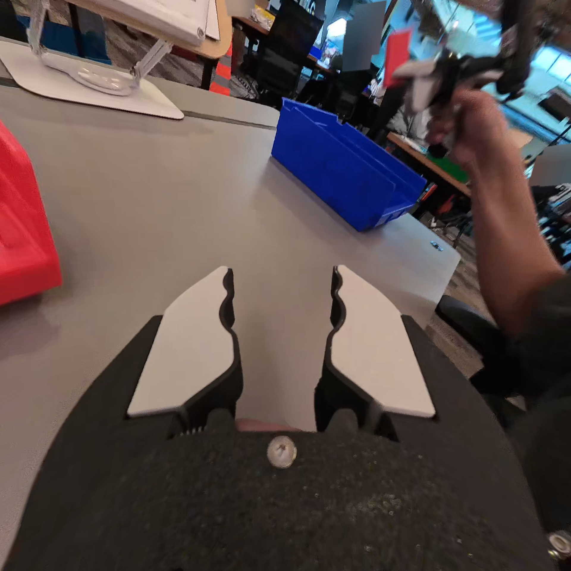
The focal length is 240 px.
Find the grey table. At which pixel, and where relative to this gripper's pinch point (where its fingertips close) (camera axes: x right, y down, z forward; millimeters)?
(154,200), offset (-151, -89, 136)

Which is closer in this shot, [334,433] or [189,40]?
[334,433]

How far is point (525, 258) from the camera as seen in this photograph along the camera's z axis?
0.34m

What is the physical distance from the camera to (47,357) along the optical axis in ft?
0.49

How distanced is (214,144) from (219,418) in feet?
1.64

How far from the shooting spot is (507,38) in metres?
0.33

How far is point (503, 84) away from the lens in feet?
1.14

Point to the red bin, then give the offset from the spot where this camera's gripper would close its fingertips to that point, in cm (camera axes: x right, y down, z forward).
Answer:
(21,231), offset (-15.4, -2.2, -0.2)

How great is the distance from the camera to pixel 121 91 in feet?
1.33

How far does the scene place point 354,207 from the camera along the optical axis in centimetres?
43.8

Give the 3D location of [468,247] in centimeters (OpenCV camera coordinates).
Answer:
(243.7, -50.0, 318.4)

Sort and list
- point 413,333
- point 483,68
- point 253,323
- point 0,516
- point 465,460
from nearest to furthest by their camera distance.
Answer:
point 465,460 → point 413,333 → point 0,516 → point 253,323 → point 483,68

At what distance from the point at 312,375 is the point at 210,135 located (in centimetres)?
47.7

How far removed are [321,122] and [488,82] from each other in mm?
323

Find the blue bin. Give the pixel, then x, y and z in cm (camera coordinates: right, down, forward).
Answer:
[346, 166], at (10.6, -20.7, 41.9)

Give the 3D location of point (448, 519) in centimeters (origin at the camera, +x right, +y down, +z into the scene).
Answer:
(2.8, 4.0, 4.1)

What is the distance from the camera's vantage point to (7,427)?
124 mm

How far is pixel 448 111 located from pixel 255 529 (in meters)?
0.51

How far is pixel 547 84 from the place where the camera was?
14.375 feet

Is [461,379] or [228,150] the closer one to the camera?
[461,379]
